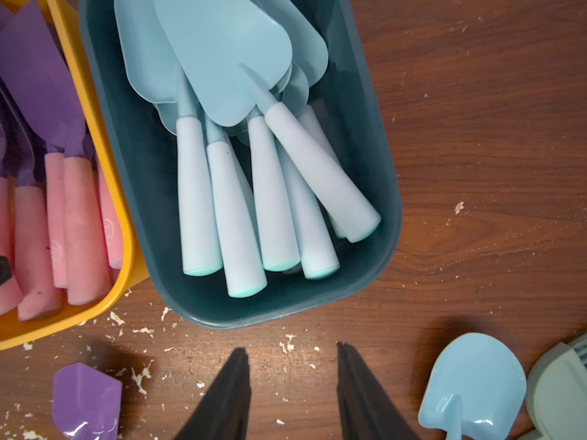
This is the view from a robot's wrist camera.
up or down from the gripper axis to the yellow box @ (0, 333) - down
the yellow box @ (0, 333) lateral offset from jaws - 20 cm to the left
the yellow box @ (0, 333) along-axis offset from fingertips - 6 cm
